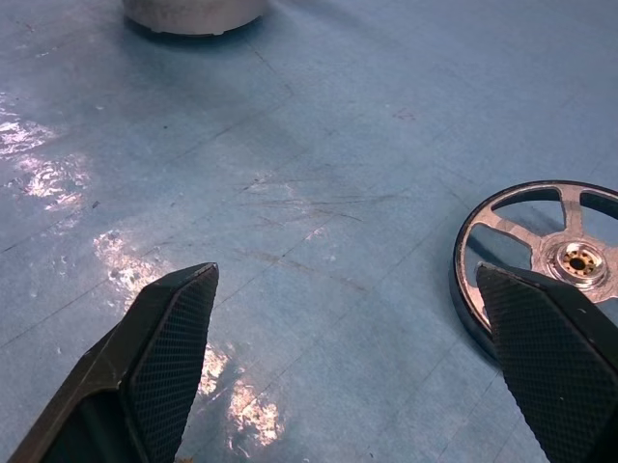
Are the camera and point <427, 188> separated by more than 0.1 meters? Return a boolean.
True
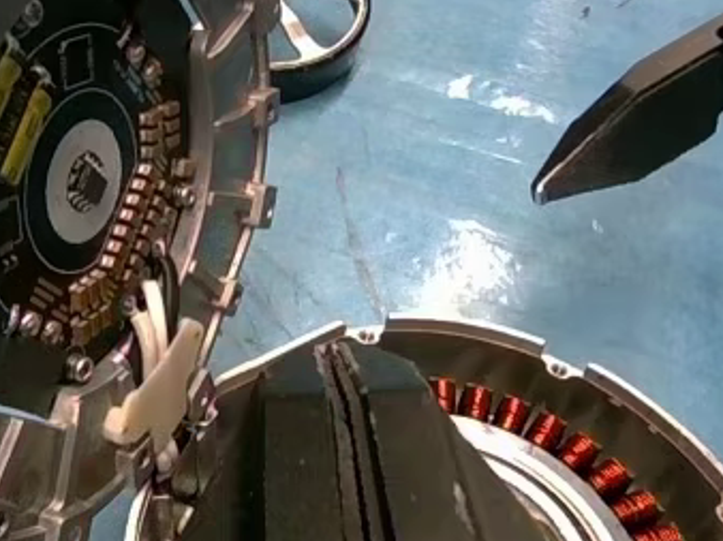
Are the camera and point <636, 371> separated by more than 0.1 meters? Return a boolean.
True
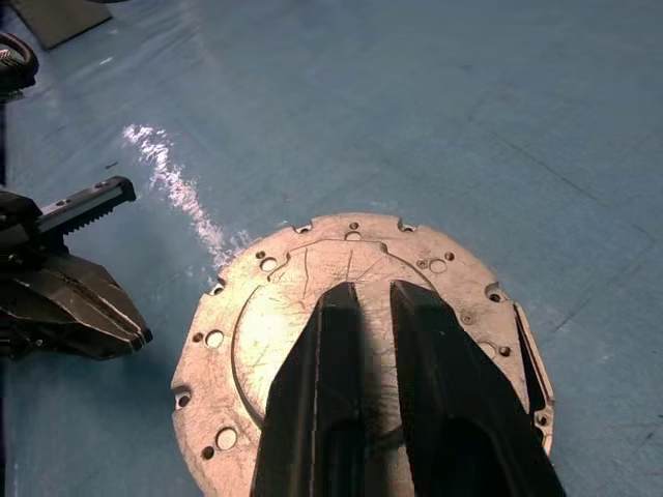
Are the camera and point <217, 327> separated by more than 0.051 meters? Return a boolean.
True
